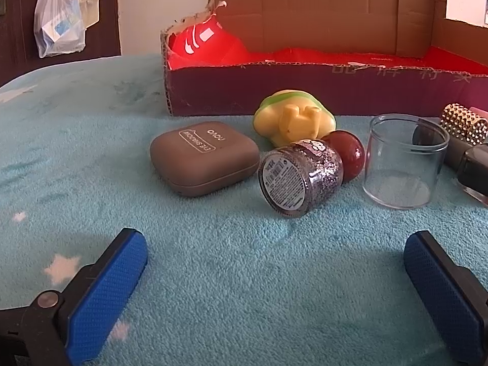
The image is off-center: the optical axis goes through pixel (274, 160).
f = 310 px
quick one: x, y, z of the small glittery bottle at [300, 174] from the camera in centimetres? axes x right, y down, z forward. (1.0, 1.2, 12.2)
